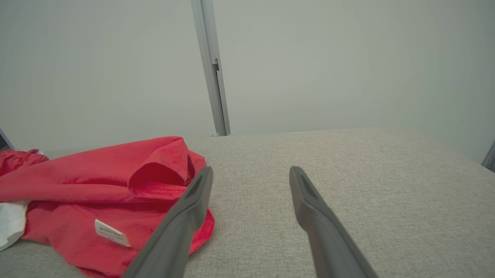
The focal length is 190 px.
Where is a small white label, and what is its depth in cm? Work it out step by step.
Position in the image: (105, 231)
Edges: (94, 225), (128, 243)
Apparent span = sqrt((128 - 94)^2 + (243 - 225)^2) = 38 px
Real span: about 2.9 cm
Depth = focal length * real span / apparent span = 190 * 2.9 / 38 = 14.5 cm
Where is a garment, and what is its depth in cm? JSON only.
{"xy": [117, 184], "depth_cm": 22.2}
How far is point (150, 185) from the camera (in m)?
0.195
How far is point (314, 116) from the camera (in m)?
0.664
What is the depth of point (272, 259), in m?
0.167
